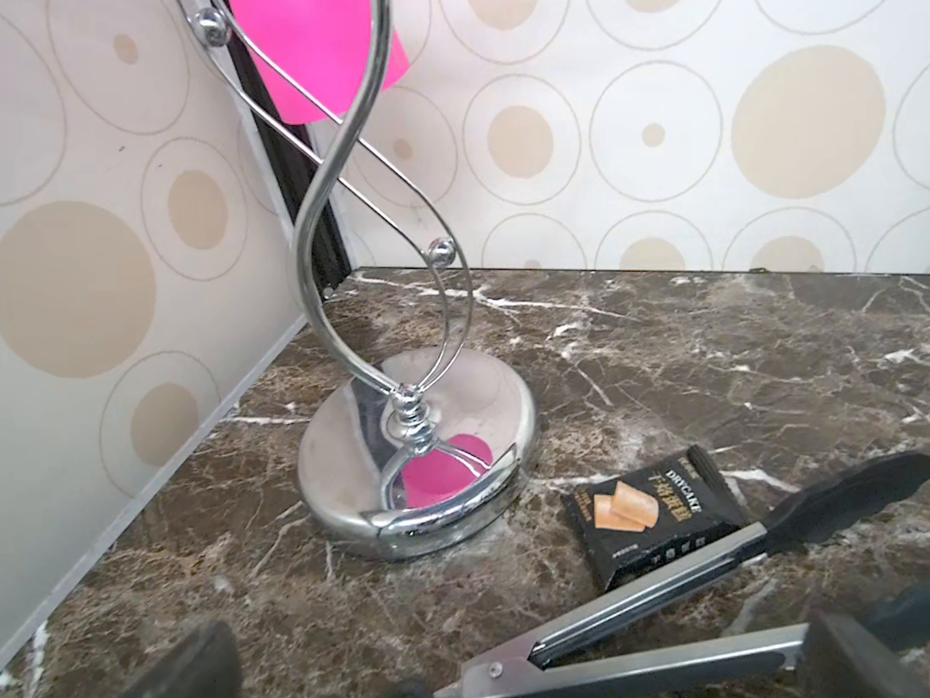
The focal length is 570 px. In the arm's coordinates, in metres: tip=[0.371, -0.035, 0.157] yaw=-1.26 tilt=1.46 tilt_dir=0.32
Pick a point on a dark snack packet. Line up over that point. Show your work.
Dark snack packet: pixel (654, 516)
Where the gripper would land: below the picture
Error right in the picture ≈ 0.050 m
Error up in the picture ≈ 0.131 m
Picture right, in the arm's axes = (cos(yaw), sin(yaw)) = (cos(-1.26), sin(-1.26)) = (0.306, -0.952)
Picture up, in the arm's axes = (-sin(yaw), cos(yaw)) = (0.952, 0.306)
Move = error right × picture right + error up × picture up = 0.050 × (0.306, -0.952) + 0.131 × (0.952, 0.306) = (0.140, -0.008) m
Target = tip + move = (0.371, -0.035) + (0.140, -0.008) = (0.511, -0.043) m
Distance to move = √(0.140² + (-0.008)²) = 0.140 m
Lined up already (within 0.02 m)? 0.140 ≥ 0.02, so no
